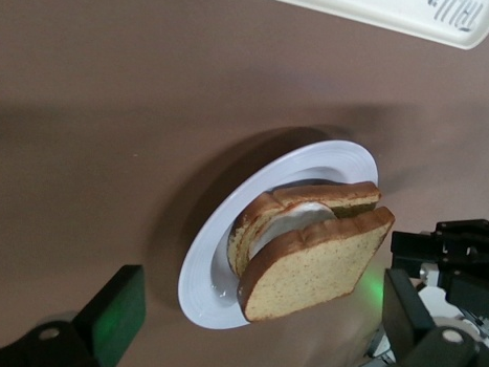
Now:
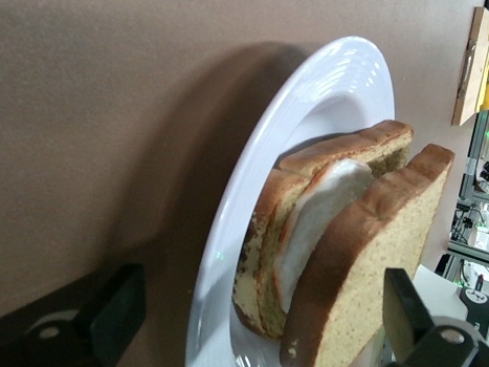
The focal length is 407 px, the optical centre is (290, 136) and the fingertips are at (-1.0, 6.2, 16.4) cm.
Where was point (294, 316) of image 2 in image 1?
[245, 275]
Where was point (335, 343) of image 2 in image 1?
[265, 298]
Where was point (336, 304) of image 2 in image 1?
[263, 278]
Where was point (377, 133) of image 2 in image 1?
[350, 191]
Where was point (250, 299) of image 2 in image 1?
[232, 256]
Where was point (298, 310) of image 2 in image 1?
[247, 273]
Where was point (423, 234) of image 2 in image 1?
[361, 261]
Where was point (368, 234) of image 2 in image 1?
[288, 250]
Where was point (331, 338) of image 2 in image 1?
[261, 294]
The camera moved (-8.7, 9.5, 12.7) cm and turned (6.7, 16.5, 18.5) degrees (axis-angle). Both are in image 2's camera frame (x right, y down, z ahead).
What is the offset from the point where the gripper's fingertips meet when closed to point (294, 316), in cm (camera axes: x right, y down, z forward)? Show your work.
Match in image 1: (245, 275)
Lens distortion: small
Corrected for the turn = (245, 275) rotated by (-6.7, -16.5, -18.5) degrees = (177, 369)
Parallax in x = 177 - 294 = -117 px
Pixels from centre = 177 - 290 = -113 px
Depth = (focal length * move right - pixels from centre * move ahead) / parallax = (407 * (-8.7) - (-113) * 12.7) / (-117) = (-3540.9 - (-1435.1)) / (-117) = -2105.8 / (-117) = 18.0 cm
Right of the camera = (x - centre x) * depth / focal length = (294 - 290) * 18.0 / 407 = 0.2 cm
Down from the camera = (y - centre y) * depth / focal length = (316 - 136) * 18.0 / 407 = 8.0 cm
Offset = (right, down, depth) - fingertips = (0.2, 8.0, 18.0) - (-1.0, 6.2, 16.4) = (1.2, 1.8, 1.6) cm
Between the fingers? no
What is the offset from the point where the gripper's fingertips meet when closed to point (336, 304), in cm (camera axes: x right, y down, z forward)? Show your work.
Match in image 1: (263, 278)
Lens distortion: small
Corrected for the turn = (263, 278) rotated by (-6.7, -16.5, -18.5) degrees = (198, 363)
Parallax in x = 198 - 336 = -138 px
Pixels from centre = 198 - 290 = -92 px
Depth = (focal length * move right - pixels from centre * move ahead) / parallax = (407 * (-8.7) - (-92) * 12.7) / (-138) = (-3540.9 - (-1168.4)) / (-138) = -2372.5 / (-138) = 17.2 cm
Right of the camera = (x - centre x) * depth / focal length = (336 - 290) * 17.2 / 407 = 1.9 cm
Down from the camera = (y - centre y) * depth / focal length = (304 - 136) * 17.2 / 407 = 7.1 cm
Offset = (right, down, depth) - fingertips = (1.9, 7.1, 17.2) - (-1.0, 6.2, 16.4) = (2.9, 0.9, 0.8) cm
Between the fingers? maybe
